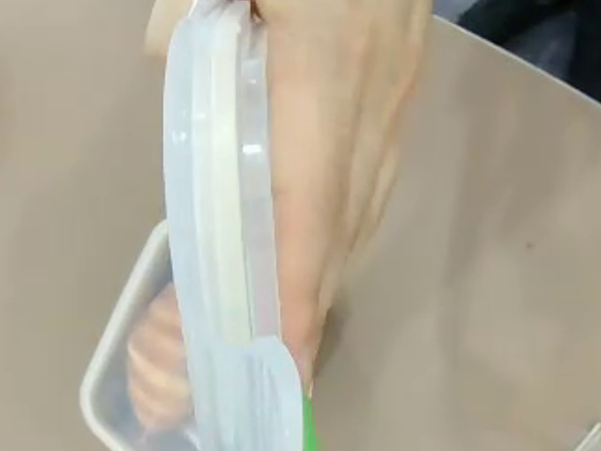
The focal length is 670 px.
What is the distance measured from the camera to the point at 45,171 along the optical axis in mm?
604

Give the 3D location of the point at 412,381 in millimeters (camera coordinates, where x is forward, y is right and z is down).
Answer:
(432, 75, 102)

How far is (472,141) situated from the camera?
1.387 feet

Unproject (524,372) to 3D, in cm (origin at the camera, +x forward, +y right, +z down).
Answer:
(39.9, 14.1, 9.0)

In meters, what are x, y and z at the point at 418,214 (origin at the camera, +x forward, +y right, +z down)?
(0.437, 0.077, -0.008)

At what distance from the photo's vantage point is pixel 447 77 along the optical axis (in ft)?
1.416

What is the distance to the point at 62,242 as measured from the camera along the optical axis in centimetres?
59.0

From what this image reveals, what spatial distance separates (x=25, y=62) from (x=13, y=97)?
1.47 inches

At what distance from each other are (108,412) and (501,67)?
41.4cm

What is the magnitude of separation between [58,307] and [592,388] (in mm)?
456

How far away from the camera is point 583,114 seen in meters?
0.391

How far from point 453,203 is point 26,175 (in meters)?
0.412

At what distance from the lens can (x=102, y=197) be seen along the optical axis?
567 mm

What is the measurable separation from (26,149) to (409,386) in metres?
0.427

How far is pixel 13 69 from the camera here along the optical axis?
2.082ft

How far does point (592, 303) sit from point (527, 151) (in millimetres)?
103

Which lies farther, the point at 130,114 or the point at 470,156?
the point at 130,114

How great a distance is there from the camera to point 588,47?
1109mm

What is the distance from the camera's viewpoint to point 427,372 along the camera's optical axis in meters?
0.428
